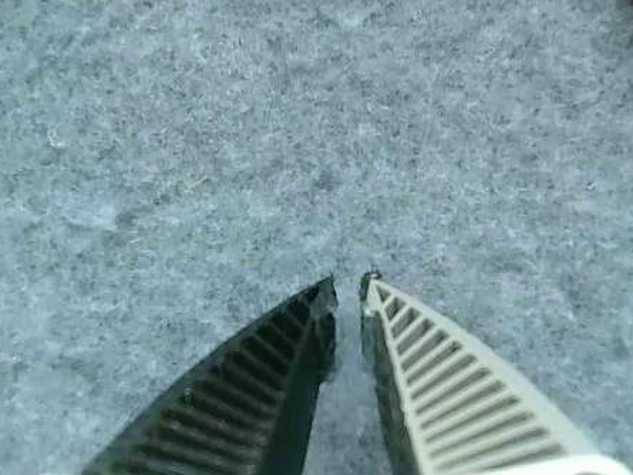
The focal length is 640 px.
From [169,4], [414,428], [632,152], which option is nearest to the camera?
[414,428]

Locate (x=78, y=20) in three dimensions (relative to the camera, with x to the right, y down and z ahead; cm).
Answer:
(-5.4, -4.9, 14.9)

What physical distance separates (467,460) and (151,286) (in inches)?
3.32

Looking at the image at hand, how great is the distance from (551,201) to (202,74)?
7.8 cm

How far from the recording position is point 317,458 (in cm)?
13.3

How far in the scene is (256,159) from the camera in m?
0.137

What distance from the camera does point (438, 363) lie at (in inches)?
3.94

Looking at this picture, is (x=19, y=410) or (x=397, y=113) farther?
(x=19, y=410)

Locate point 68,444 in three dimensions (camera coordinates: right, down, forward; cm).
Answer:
(-5.4, 4.5, 14.9)

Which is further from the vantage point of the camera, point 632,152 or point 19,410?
point 19,410

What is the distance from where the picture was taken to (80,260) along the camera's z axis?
148 mm

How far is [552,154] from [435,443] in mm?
64

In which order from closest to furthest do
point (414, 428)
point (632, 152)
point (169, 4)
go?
point (414, 428)
point (632, 152)
point (169, 4)

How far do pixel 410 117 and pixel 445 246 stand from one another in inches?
1.08

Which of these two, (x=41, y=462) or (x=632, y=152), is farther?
(x=41, y=462)

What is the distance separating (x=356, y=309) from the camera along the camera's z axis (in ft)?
0.430

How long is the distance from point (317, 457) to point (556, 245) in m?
0.064

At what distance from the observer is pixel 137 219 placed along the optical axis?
14.4cm

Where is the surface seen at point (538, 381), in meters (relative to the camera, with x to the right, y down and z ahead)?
(0.043, 0.028, 0.123)

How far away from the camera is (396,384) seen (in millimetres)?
98

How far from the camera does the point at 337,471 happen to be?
0.133 metres

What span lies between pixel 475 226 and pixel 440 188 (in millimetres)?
10

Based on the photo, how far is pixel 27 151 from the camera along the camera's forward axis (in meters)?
0.152
